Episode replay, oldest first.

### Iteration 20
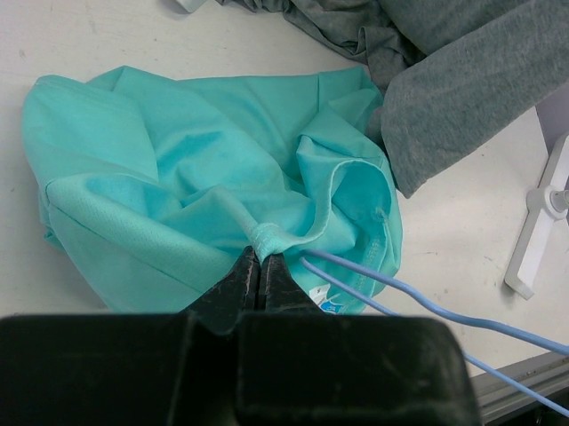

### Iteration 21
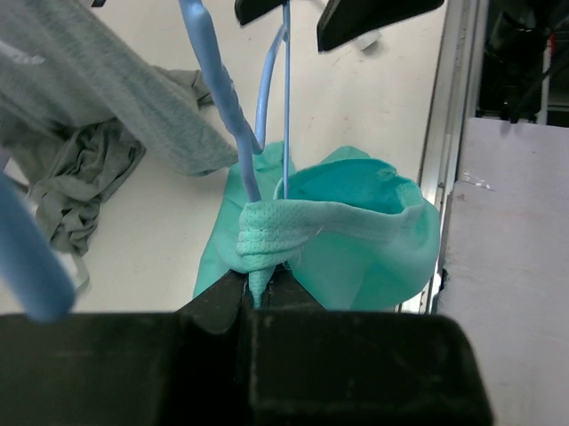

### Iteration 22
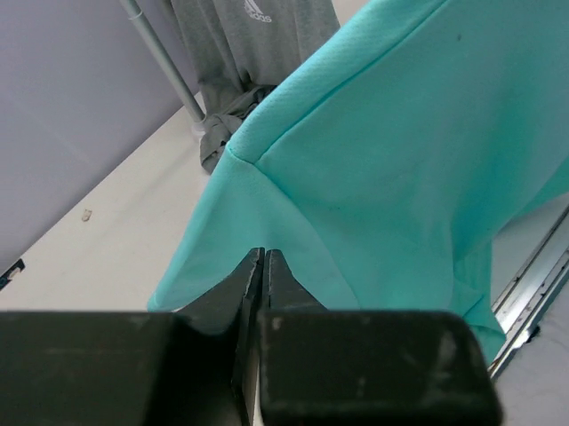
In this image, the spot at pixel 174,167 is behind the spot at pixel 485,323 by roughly 32.5 centimetres.
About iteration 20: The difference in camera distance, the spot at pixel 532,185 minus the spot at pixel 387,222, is 30.8 centimetres.
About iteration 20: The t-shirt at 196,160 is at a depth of 29.7 centimetres.
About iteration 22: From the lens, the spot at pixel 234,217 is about 15.0 centimetres away.
